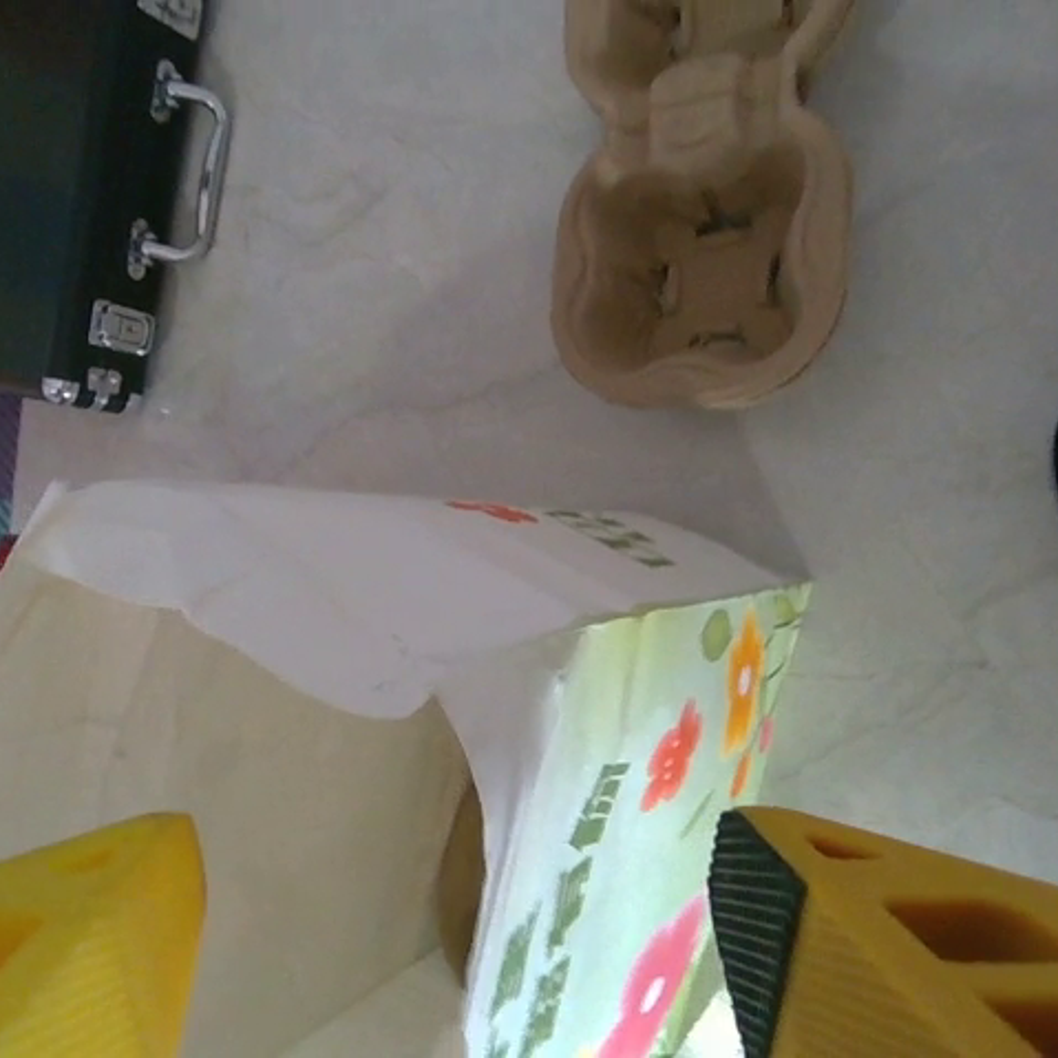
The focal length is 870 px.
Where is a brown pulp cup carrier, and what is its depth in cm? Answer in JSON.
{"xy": [703, 224], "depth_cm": 34.4}
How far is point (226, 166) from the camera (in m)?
0.529
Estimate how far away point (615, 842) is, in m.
0.193
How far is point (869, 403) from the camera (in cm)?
32.4
